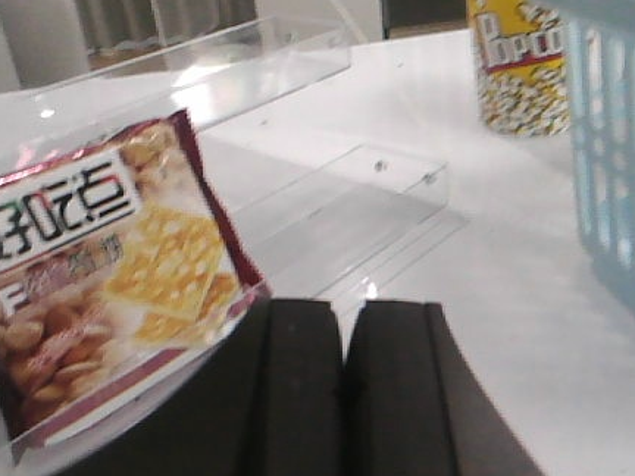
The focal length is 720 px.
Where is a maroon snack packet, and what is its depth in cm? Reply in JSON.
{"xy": [93, 268], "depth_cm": 33.7}
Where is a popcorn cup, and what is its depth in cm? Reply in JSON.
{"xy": [515, 33], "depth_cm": 57.2}
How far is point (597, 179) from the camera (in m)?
0.387
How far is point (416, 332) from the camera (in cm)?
10.3
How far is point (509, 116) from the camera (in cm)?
61.2
